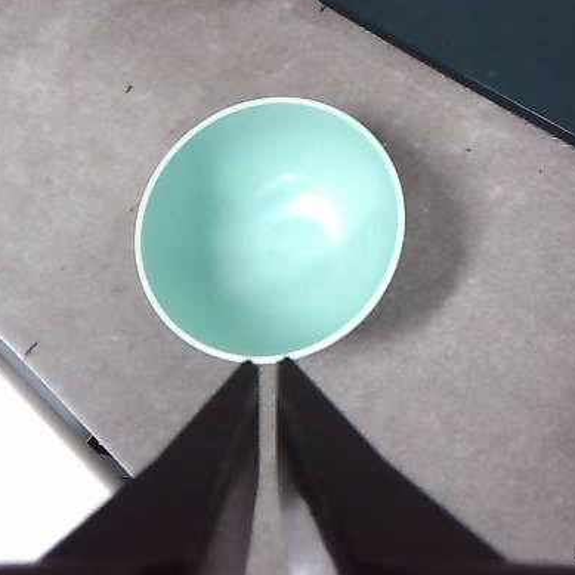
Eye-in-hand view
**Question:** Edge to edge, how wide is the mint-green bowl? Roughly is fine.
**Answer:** 121 millimetres

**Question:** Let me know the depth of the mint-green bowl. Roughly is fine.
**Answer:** I'd say 342 millimetres.

